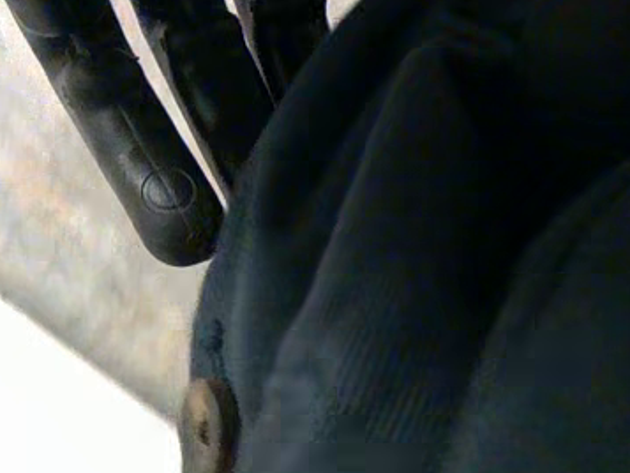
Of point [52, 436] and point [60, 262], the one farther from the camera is point [60, 262].
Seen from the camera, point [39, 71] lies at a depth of 50.0 cm.
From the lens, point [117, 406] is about 49.1 cm away.
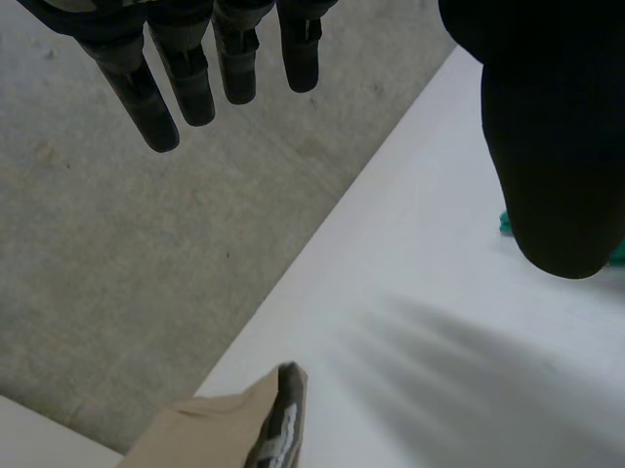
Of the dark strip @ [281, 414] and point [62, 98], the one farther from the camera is point [62, 98].
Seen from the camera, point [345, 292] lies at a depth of 44.8 cm.
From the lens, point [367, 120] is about 73.2 cm away.
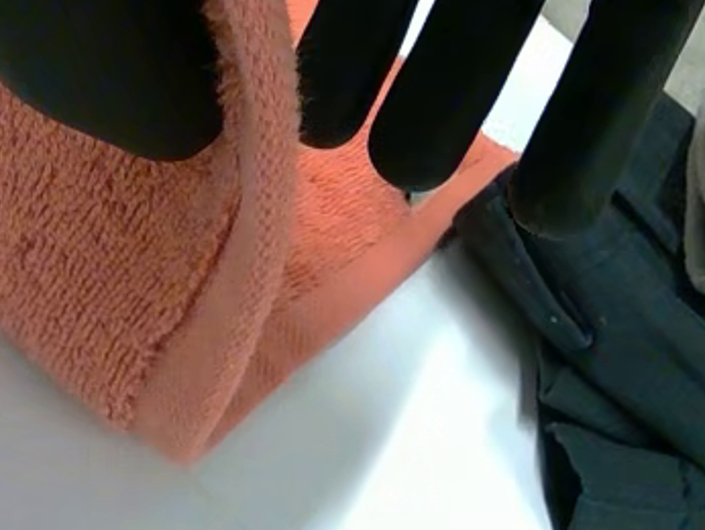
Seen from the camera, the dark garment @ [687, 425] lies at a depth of 22.6 cm.
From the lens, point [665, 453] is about 22.9 cm away.
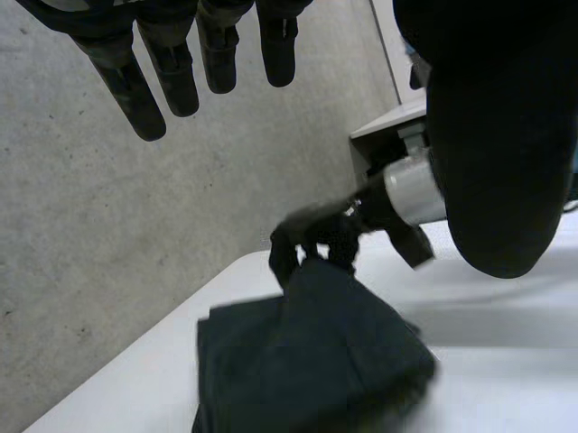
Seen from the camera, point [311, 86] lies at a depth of 148.0 cm.
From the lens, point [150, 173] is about 78.6 cm away.
